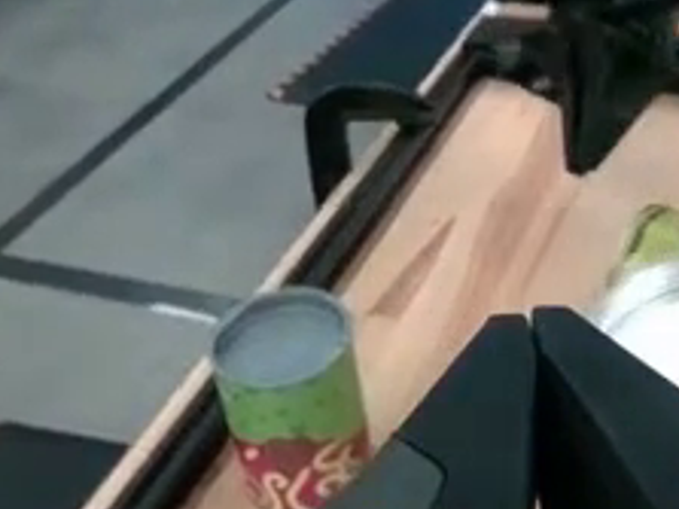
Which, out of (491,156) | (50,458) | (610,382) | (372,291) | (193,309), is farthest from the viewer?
(193,309)

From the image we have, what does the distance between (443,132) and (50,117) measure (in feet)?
7.176

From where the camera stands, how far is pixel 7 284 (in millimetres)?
2129

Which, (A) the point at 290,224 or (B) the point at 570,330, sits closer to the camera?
(B) the point at 570,330

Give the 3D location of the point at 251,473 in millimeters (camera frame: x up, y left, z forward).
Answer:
(-100, 39, 470)

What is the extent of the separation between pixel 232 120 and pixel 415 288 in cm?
206.7

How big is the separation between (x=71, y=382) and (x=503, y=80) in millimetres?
1283

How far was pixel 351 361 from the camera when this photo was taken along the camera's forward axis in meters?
0.442

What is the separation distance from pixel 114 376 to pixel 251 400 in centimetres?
147.2

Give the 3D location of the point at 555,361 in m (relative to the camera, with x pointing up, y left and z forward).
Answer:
(-0.010, -0.020, 0.091)

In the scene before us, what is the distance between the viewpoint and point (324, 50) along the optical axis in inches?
112.60

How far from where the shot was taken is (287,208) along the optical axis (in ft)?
7.317

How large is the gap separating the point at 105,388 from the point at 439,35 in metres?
1.540

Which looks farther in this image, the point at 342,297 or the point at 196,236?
the point at 196,236

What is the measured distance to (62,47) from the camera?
3.107 m

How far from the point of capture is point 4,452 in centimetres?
173.4

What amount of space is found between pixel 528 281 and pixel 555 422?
1.642 feet

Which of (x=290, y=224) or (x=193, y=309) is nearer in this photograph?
(x=193, y=309)

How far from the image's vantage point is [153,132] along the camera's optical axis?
2.588 meters

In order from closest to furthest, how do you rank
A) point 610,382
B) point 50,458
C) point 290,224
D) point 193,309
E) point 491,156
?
point 610,382, point 491,156, point 50,458, point 193,309, point 290,224

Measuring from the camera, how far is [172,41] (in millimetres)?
3051

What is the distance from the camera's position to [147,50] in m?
3.009

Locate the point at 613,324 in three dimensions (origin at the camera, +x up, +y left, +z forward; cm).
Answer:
(-1.3, -5.1, 18.0)
